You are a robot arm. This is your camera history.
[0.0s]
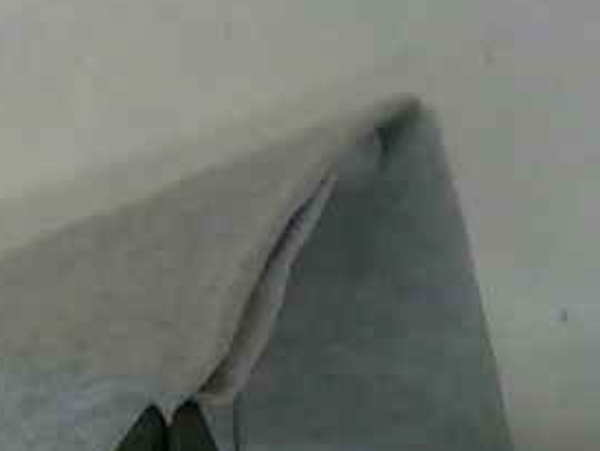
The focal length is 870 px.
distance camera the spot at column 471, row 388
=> Around 0.240 meters
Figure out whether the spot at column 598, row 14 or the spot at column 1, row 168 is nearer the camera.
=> The spot at column 598, row 14
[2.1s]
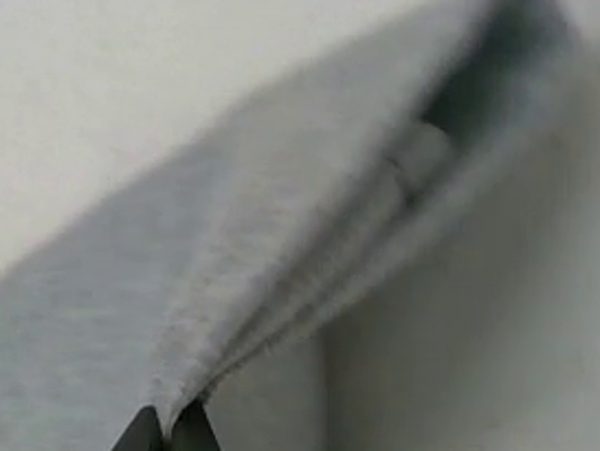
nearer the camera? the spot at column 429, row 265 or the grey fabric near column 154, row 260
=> The spot at column 429, row 265
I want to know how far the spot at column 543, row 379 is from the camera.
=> Around 0.215 meters
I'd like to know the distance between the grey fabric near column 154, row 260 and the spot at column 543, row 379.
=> Around 0.154 meters
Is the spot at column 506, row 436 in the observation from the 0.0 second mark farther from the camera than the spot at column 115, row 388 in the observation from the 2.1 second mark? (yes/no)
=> No
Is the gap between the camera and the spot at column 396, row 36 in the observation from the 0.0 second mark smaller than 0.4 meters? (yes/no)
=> Yes
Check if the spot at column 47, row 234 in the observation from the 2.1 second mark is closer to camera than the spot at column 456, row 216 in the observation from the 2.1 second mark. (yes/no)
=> No
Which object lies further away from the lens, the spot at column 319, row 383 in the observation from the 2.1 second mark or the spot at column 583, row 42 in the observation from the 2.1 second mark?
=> The spot at column 319, row 383 in the observation from the 2.1 second mark
